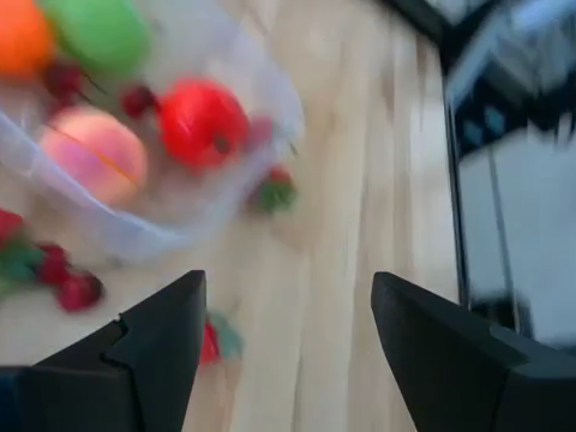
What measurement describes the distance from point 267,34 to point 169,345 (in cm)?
37.9

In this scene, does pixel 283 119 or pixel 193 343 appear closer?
pixel 193 343

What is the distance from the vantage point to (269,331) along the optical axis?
0.885ft

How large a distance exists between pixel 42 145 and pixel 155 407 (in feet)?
0.576

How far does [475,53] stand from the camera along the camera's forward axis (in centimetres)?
56.4

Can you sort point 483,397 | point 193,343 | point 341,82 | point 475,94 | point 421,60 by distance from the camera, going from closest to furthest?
point 483,397, point 193,343, point 341,82, point 421,60, point 475,94

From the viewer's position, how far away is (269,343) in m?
0.267

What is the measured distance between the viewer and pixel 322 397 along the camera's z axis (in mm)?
276

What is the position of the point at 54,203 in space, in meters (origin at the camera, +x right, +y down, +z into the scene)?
(-0.136, -0.007, 0.215)

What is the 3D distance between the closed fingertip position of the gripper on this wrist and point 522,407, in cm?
6.2

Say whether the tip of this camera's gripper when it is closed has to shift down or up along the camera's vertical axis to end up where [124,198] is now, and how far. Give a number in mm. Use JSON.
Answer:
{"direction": "up", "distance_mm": 30}

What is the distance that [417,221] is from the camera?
1.382 feet

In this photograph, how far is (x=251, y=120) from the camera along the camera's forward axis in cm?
33.0

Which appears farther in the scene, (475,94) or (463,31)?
(475,94)

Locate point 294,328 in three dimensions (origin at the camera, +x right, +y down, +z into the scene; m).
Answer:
(0.004, 0.082, 0.283)

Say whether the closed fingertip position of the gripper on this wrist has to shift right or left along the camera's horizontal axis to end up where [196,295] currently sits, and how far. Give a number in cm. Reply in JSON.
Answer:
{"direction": "left", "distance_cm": 2.2}

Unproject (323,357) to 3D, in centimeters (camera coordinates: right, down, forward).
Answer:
(2.5, 10.4, 28.9)

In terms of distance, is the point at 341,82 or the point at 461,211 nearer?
the point at 341,82

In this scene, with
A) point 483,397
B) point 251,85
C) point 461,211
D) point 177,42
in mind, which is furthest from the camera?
point 461,211

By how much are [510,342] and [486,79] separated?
2.242 ft

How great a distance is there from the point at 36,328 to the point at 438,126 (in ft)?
1.651

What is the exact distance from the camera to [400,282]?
9.9 cm

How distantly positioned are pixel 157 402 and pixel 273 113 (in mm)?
312

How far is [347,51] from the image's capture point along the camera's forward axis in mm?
466

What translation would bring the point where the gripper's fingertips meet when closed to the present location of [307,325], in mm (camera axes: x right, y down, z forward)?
(13, 62, 181)

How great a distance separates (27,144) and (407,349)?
234 millimetres

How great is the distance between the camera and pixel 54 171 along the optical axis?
0.623ft
